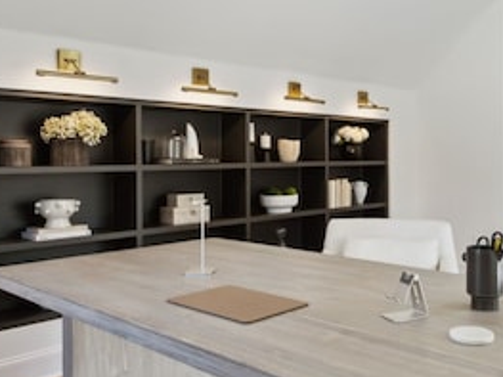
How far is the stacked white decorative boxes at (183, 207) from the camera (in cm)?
368.2
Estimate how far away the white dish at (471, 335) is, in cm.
124.2
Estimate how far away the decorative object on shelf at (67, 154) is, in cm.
312.1
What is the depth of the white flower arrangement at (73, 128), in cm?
311.3
